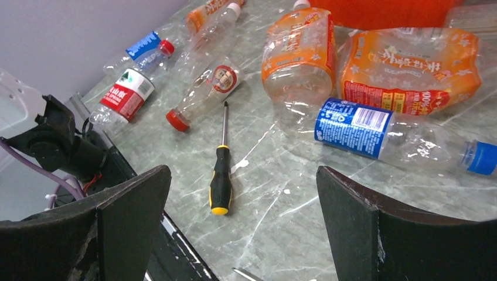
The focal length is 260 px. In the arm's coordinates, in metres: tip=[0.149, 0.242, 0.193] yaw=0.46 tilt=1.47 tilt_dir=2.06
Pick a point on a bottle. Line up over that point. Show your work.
Bottle: pixel (395, 137)
Going straight down, the gripper lands at: (306, 239)
Offset right in the picture ≈ 0.114 m
Offset up in the picture ≈ 0.081 m
Picture right, in the arm's axes = (cos(yaw), sin(yaw)) = (cos(0.46), sin(0.46)) = (0.896, 0.444)
Picture up, in the arm's axes = (-sin(yaw), cos(yaw)) = (-0.444, 0.896)
Move = offset right * picture right + offset up * picture up = 0.114 * (0.896, 0.444) + 0.081 * (-0.444, 0.896) = (0.066, 0.123) m
Target = tip + move = (0.149, 0.242) + (0.066, 0.123) = (0.215, 0.365) m
Distance to move = sqrt(0.066^2 + 0.123^2) = 0.140 m
Lined up to begin with (within 0.02 m)? 0.140 >= 0.02, so no
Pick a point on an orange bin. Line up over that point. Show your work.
Orange bin: pixel (366, 14)
Going straight down, the gripper lands at: (306, 239)
Offset right in the picture ≈ 0.142 m
Offset up in the picture ≈ 0.319 m
Picture right, in the arm's axes = (cos(yaw), sin(yaw)) = (cos(0.46), sin(0.46)) = (0.896, 0.444)
Picture up, in the arm's axes = (-sin(yaw), cos(yaw)) = (-0.444, 0.896)
Move = offset right * picture right + offset up * picture up = 0.142 * (0.896, 0.444) + 0.319 * (-0.444, 0.896) = (-0.014, 0.349) m
Target = tip + move = (0.149, 0.242) + (-0.014, 0.349) = (0.135, 0.591) m
Distance to move = sqrt((-0.014)^2 + 0.349^2) = 0.349 m
Lined up to begin with (within 0.02 m)? 0.349 >= 0.02, so no
